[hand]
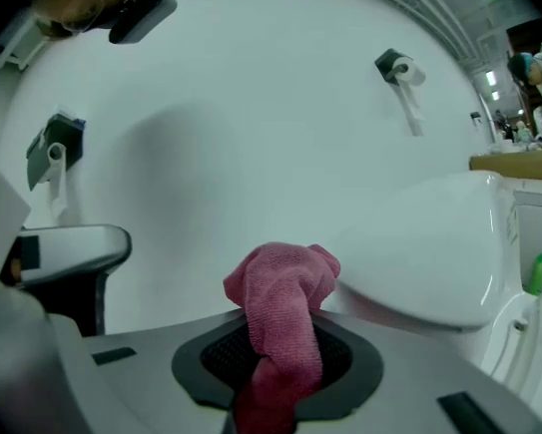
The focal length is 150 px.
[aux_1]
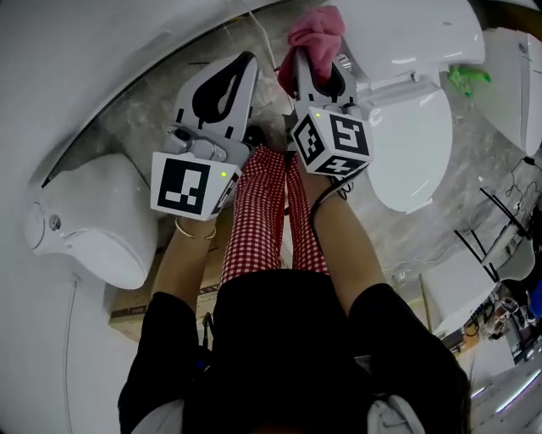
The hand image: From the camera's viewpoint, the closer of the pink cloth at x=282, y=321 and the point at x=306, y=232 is the pink cloth at x=282, y=321.
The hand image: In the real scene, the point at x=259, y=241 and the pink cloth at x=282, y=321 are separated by 236 mm, point to point.
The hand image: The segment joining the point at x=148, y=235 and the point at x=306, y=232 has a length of 332 mm.
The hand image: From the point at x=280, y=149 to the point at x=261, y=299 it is 297 mm.
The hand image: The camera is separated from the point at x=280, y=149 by 305 mm.
